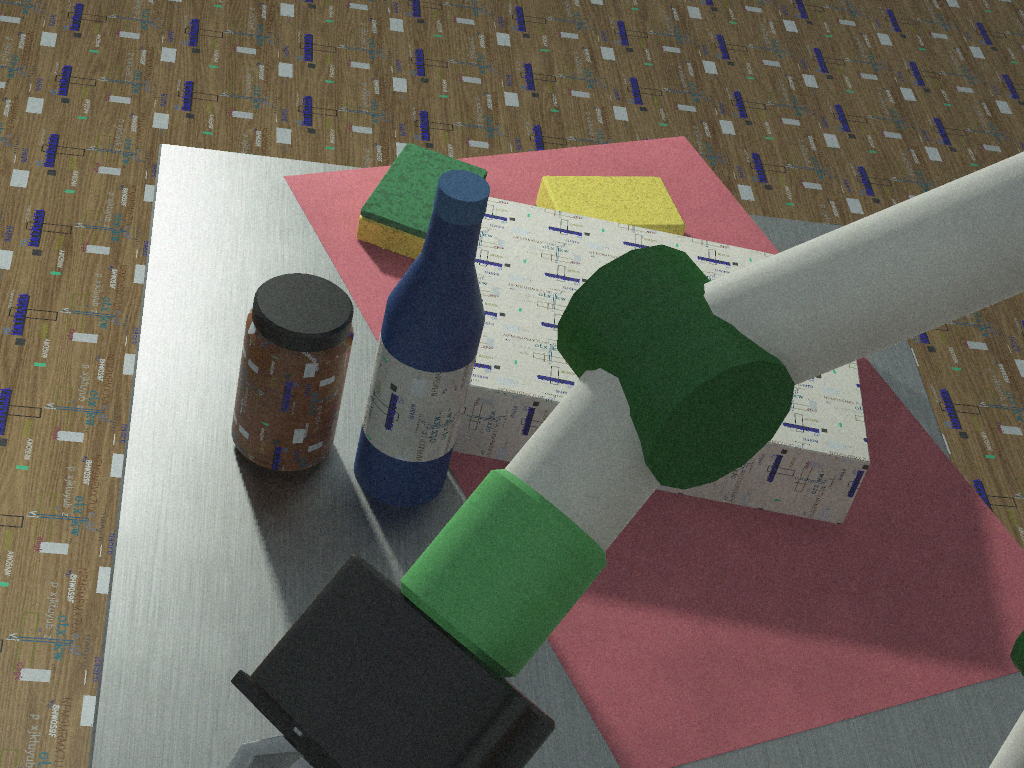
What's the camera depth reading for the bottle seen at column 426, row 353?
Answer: 108 cm.
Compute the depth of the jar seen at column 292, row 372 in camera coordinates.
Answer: 111 cm.
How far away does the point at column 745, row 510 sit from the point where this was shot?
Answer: 123 cm.
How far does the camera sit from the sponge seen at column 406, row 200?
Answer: 137 cm.
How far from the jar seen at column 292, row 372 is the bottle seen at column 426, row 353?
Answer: 9 cm.
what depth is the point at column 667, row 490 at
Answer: 123 cm.
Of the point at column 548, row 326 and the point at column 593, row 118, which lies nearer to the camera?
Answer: The point at column 548, row 326.
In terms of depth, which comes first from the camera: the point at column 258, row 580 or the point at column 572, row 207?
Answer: The point at column 258, row 580.
